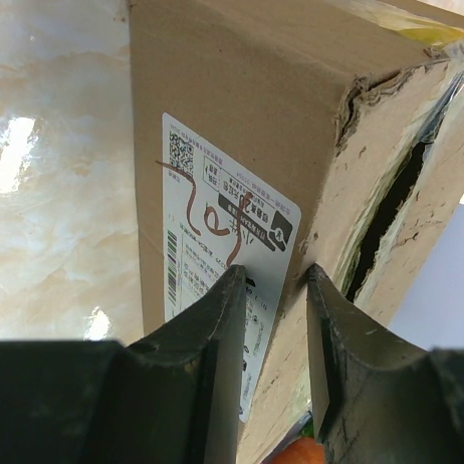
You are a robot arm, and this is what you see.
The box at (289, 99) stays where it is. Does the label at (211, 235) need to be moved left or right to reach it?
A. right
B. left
A. right
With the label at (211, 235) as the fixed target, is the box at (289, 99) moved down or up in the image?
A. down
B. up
A. down
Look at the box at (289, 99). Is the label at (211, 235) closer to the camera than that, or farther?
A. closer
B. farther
B. farther
